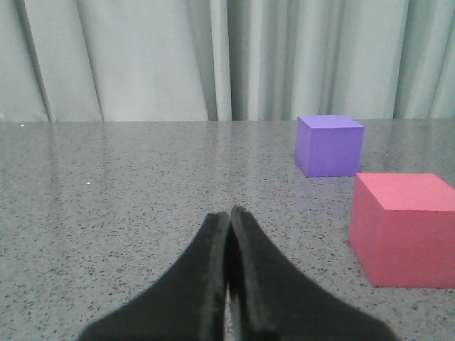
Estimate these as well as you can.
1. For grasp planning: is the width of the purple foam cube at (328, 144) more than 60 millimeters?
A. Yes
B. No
A
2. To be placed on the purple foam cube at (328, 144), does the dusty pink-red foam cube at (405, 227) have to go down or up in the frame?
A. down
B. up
B
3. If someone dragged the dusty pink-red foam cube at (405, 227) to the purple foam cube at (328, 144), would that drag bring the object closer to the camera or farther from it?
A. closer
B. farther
B
